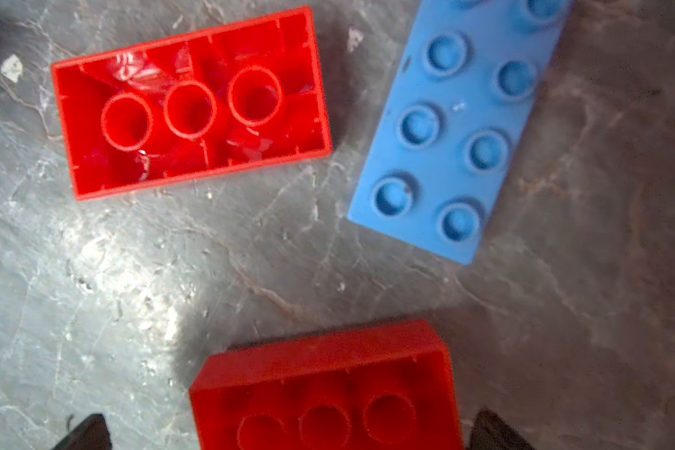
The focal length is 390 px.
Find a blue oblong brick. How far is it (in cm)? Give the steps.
Pixel: (461, 103)
Edge pixels: (394, 80), (524, 127)
Apparent span = sqrt((524 - 394)^2 + (127 - 80)^2) = 138 px
Actual span ≈ 3.2 cm
Depth = focal length * actual span / apparent span = 390 * 3.2 / 138 = 9.0 cm
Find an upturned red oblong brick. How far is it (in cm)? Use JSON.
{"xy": [329, 415], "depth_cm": 10.1}
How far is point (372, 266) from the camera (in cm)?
11.4
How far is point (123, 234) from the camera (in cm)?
12.0
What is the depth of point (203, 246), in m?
0.119
